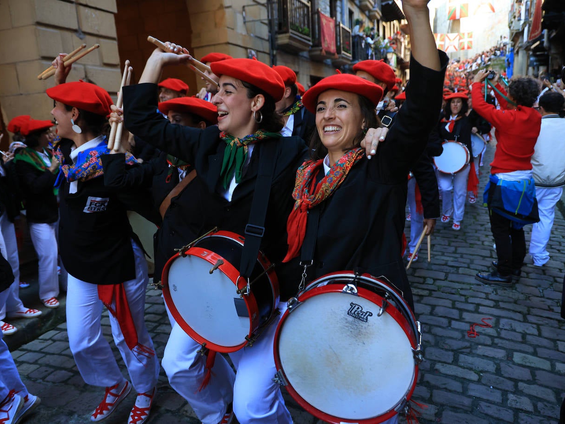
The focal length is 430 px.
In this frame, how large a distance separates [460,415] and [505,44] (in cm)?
4577

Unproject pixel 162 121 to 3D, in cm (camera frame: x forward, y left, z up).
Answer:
(233, 65, 49)

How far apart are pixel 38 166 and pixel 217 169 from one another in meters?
3.25

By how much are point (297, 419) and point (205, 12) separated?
9.25m

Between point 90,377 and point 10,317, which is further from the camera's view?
point 10,317

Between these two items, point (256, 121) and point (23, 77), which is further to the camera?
point (23, 77)

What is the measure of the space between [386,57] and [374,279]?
1175 inches

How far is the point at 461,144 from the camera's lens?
673 centimetres

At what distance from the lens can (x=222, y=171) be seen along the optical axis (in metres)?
2.21

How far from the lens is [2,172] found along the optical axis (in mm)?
4372

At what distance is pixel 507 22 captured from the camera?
54763 millimetres

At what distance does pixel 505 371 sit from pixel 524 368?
0.16 metres

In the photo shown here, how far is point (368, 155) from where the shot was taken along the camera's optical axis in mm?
1854

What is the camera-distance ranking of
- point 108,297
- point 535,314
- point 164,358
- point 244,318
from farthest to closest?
point 535,314, point 108,297, point 164,358, point 244,318

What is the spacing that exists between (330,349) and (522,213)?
3738 mm

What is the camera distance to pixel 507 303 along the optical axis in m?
4.34

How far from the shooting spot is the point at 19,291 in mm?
4991

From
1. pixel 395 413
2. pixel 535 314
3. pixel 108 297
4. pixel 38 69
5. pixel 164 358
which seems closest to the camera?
pixel 395 413

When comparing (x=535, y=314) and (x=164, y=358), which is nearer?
(x=164, y=358)

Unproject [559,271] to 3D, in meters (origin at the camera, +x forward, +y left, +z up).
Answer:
(5.14, -3.35, -0.71)

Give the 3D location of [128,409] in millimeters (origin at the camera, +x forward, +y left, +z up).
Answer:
(3024, 1085, -1394)

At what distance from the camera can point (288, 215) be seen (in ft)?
7.35

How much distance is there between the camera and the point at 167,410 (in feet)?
9.75
